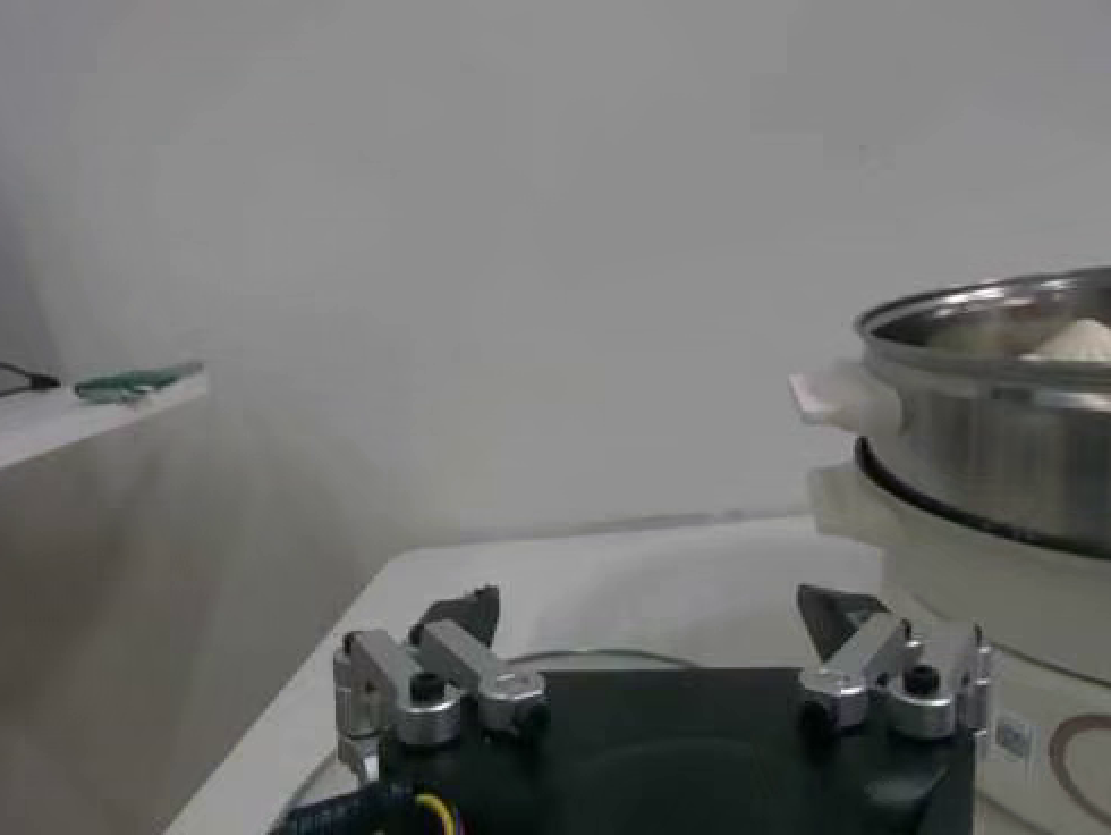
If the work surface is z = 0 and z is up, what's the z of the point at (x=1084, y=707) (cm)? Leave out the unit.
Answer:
8.5
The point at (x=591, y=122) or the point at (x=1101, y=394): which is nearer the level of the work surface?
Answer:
point at (x=1101, y=394)
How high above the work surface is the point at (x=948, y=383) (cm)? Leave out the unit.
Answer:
21.2
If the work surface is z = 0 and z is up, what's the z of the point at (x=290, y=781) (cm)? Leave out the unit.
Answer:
0.0
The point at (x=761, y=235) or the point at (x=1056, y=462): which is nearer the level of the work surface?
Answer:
point at (x=1056, y=462)
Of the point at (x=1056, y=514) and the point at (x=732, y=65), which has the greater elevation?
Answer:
point at (x=732, y=65)
